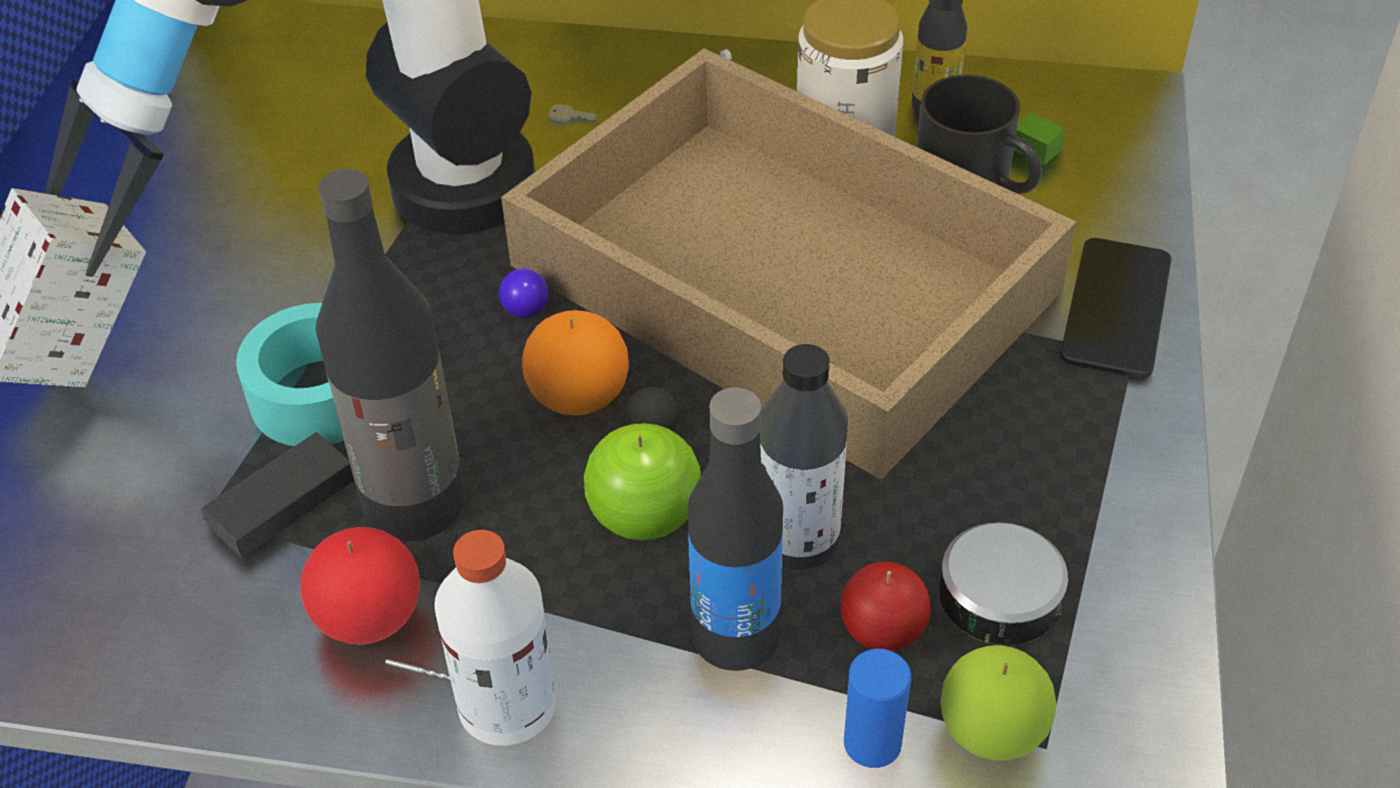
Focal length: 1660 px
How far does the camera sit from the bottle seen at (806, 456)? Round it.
The camera is 108 cm from the bottle seen at (806, 456).

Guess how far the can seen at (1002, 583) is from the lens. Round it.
The can seen at (1002, 583) sits about 112 cm away.

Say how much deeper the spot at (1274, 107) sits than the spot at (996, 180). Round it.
About 155 cm further away.

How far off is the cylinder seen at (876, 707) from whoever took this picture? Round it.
It's 101 cm away.

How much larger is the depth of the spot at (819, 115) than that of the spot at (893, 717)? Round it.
by 39 cm

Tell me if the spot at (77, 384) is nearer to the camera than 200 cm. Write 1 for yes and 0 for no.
1

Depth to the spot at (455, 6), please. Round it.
129 cm from the camera.

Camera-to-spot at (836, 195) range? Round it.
Close to 145 cm.

